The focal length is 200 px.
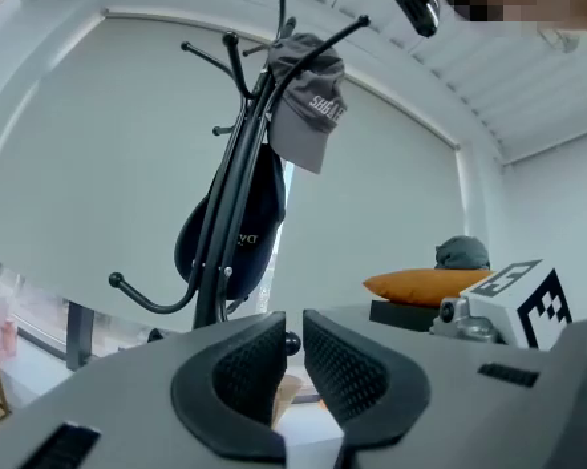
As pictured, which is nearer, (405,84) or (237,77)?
(237,77)

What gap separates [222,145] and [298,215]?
51.9 cm

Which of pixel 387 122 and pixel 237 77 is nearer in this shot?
pixel 237 77

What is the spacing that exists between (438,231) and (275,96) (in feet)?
5.41

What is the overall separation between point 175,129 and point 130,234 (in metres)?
0.55

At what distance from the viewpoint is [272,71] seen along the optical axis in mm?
300

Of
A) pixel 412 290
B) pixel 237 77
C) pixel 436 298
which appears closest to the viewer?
pixel 237 77

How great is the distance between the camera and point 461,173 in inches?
66.12

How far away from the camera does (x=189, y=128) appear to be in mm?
852

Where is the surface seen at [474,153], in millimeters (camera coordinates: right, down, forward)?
(1912, -816, 1567)

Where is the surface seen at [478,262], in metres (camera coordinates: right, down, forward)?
(0.611, 0.104, 0.523)

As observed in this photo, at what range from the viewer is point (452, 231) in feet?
4.88

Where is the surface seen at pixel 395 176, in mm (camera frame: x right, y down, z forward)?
(721, -406, 1286)

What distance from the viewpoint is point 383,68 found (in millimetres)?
1220

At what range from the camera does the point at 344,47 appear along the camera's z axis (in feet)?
3.62

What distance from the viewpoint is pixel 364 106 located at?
4.212 ft

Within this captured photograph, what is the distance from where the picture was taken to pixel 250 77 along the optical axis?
3.273ft

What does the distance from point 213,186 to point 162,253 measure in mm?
680

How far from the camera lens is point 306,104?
0.29 meters

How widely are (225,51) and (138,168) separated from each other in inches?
37.28

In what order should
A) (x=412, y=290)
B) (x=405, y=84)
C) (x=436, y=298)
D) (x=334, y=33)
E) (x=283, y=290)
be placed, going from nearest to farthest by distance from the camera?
(x=436, y=298)
(x=412, y=290)
(x=283, y=290)
(x=334, y=33)
(x=405, y=84)

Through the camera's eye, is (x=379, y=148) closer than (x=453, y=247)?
No

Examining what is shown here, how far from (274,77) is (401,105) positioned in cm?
170.5
